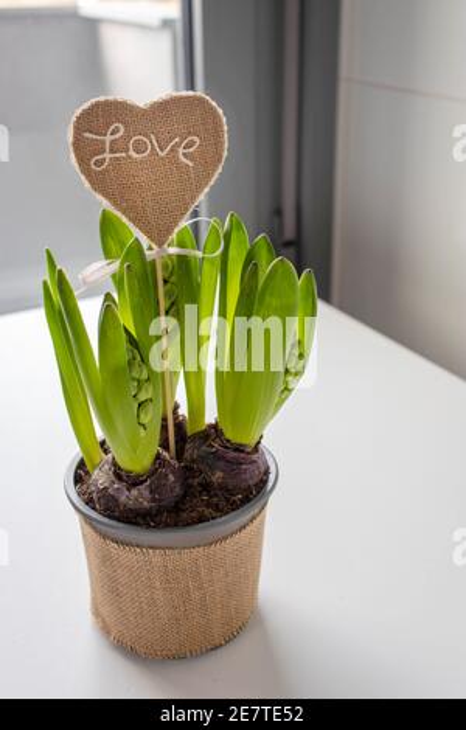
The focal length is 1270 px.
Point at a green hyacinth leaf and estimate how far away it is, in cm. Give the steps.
Pixel: (229, 291)
Endpoints: (219, 406), (236, 215)
Span in pixels = √((236 − 219)² + (406 − 215)²) = 192 px
Physical span ≈ 11.0 cm
Distance from the camera = focal length × physical span ÷ span in pixels = 1270 × 11.0 ÷ 192 = 72.8 cm
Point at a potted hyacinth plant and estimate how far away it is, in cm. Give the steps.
Pixel: (165, 455)
Endpoints: (159, 654), (190, 229)
Span in pixels = √((190 − 159)² + (654 − 229)²) = 426 px
Physical span ≈ 24.2 cm
Distance from the camera = focal length × physical span ÷ span in pixels = 1270 × 24.2 ÷ 426 = 72.1 cm
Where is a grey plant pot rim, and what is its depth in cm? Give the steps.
Pixel: (176, 531)
Endpoints: (81, 516), (266, 504)
Span in pixels = √((266 − 81)² + (516 − 504)²) = 185 px
Physical span ≈ 10.3 cm
Distance from the camera = focal length × physical span ÷ span in pixels = 1270 × 10.3 ÷ 185 = 70.7 cm
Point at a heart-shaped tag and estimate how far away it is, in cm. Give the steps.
Pixel: (149, 157)
Endpoints: (72, 152), (222, 160)
Span in pixels = √((222 − 72)² + (160 − 152)²) = 150 px
Physical span ≈ 8.1 cm
Distance from the camera = focal length × physical span ÷ span in pixels = 1270 × 8.1 ÷ 150 = 68.6 cm
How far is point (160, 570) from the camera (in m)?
0.715
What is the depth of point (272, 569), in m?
0.822
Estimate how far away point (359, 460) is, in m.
0.929
